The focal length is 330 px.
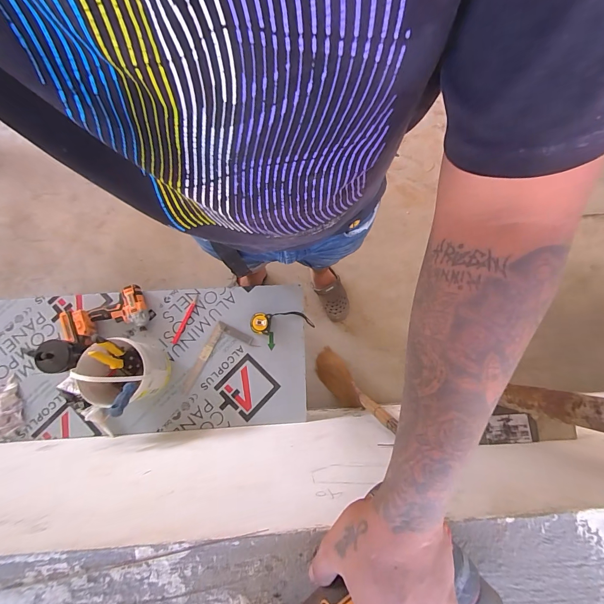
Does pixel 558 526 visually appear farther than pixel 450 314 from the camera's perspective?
Yes

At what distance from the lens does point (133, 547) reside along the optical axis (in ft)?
1.120

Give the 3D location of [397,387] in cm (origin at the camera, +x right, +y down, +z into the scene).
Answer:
(37.9, 34.1, 130.9)

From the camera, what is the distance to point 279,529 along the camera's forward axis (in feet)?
1.166

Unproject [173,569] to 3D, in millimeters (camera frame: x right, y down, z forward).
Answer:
(-135, 281, 339)

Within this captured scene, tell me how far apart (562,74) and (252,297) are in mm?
962

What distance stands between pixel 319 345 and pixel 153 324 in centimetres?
65.6

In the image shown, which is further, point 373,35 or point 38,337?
point 38,337

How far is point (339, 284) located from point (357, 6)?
47.92 inches

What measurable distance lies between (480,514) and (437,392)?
0.233 metres

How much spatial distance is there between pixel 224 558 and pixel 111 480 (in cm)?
36.0

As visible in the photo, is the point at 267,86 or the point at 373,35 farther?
the point at 267,86

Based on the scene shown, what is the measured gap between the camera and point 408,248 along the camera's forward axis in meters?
1.514

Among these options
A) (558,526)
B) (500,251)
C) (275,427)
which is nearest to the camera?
(500,251)

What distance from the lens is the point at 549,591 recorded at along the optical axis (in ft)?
1.158

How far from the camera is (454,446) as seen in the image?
243 mm

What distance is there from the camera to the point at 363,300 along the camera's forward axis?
1437mm

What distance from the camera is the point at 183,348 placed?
1025 mm

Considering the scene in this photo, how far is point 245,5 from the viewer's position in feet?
0.551

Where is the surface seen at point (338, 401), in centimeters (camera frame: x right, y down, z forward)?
(14.7, 40.4, 133.6)

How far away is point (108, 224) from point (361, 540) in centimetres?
158.1

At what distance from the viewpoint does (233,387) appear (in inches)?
40.14

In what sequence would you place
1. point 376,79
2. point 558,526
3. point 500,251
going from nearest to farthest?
point 376,79
point 500,251
point 558,526
